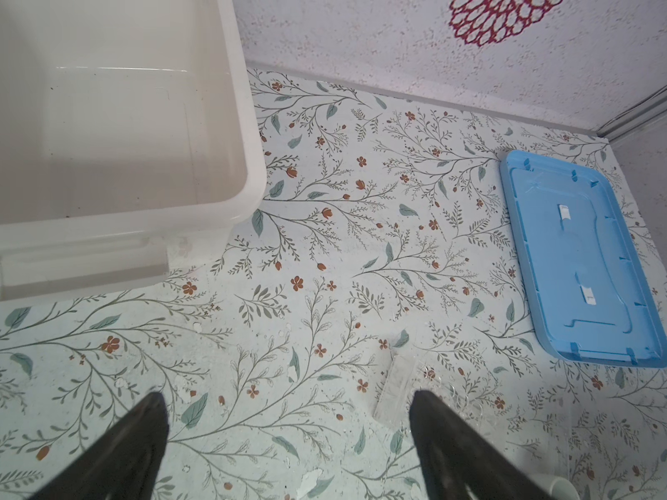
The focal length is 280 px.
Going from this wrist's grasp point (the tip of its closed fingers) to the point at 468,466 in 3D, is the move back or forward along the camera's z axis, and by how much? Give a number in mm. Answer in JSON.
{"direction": "back", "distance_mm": 21}

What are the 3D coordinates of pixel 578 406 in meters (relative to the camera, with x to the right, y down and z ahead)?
(0.333, 0.201, 0.444)

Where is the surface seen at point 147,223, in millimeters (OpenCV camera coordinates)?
(-108, -15, 149)

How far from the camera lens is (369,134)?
0.469m

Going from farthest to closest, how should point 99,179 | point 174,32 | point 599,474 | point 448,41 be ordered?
point 448,41 > point 599,474 > point 174,32 > point 99,179

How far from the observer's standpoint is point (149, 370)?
0.263 meters

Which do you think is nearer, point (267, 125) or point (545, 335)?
point (267, 125)

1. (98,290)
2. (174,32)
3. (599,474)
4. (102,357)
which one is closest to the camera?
(98,290)

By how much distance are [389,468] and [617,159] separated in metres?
0.766

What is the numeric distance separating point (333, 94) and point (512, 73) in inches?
13.85

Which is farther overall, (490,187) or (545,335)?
(490,187)

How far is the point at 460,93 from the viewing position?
1.937 feet

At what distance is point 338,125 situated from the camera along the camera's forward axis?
0.453 m

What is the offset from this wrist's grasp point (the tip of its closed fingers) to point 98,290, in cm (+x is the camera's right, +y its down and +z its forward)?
(-13.3, -2.6, 6.3)

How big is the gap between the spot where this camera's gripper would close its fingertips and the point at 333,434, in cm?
25.9

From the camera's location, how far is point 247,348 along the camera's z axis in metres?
0.304

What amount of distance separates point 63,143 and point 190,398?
320mm

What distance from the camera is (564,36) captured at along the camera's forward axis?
52.1 cm

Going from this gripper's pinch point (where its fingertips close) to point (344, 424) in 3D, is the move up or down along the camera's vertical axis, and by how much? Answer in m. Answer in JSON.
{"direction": "down", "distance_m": 0.132}

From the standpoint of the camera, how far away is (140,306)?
276mm

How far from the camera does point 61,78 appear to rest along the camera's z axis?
31.6 centimetres

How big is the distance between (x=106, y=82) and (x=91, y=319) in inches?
11.66

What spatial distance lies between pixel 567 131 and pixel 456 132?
304 millimetres

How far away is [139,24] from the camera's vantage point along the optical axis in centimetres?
31.3

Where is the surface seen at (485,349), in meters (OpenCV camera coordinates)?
(0.202, 0.127, 0.418)

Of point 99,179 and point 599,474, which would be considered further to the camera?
point 599,474

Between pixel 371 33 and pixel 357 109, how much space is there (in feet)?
0.349
